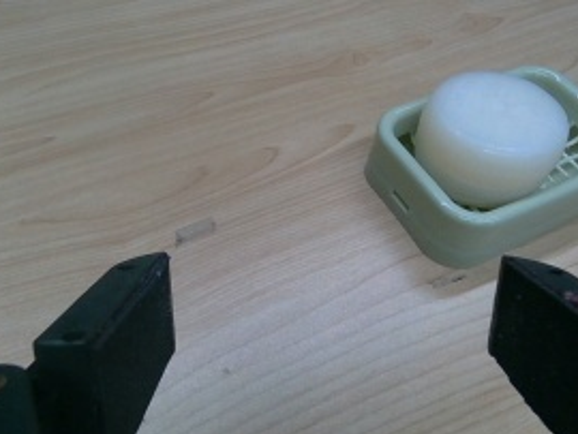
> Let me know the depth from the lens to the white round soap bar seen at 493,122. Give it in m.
0.205 meters.
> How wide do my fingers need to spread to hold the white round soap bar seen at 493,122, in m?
0.064 meters.
